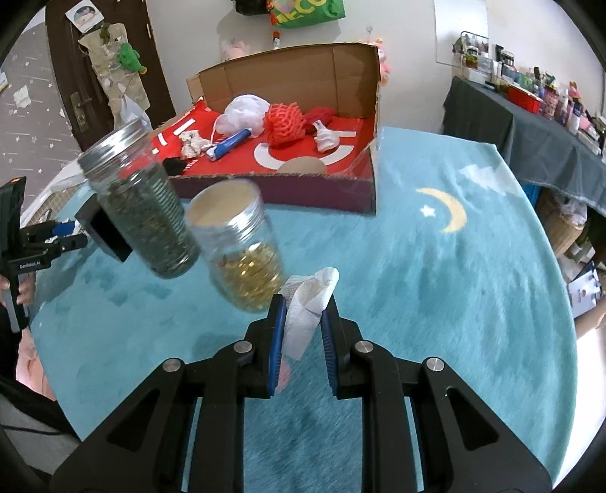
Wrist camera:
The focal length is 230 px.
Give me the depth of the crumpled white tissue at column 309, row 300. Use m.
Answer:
0.114m
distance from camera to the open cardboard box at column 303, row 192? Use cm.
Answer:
19.8cm
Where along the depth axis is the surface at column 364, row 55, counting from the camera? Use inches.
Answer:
10.8in
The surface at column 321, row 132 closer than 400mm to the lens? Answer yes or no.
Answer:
Yes
